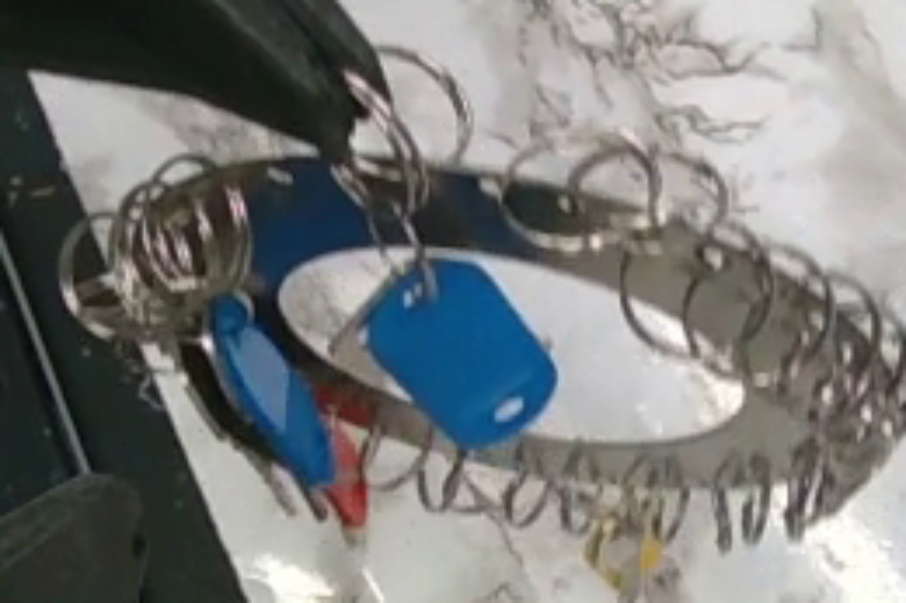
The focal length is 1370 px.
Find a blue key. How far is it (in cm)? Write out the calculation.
Position in the image: (444, 332)
Edge pixels: (397, 277), (527, 423)
Size in the image = √((527 - 397)² + (423 - 277)²) = 195 px
True size ≈ 3.3 cm
Depth = focal length · true size / size in the image = 1370 · 3.3 / 195 = 23.2 cm
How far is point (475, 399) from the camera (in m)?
0.224
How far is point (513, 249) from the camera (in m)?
0.200
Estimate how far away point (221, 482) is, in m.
0.442
